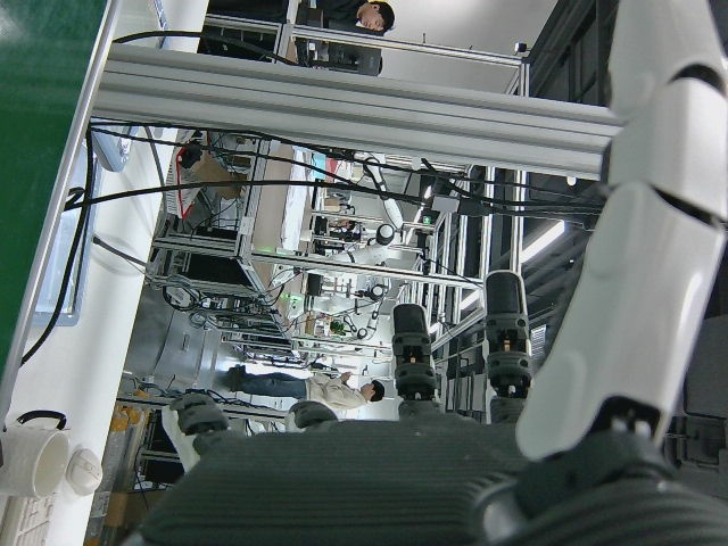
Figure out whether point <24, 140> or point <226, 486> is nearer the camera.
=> point <226, 486>
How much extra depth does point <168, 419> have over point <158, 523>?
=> 4.6 inches
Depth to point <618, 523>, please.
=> 3.1 inches
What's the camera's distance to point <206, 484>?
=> 3.7 inches
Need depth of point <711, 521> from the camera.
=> 3.3 inches
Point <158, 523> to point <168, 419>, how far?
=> 4.9 inches
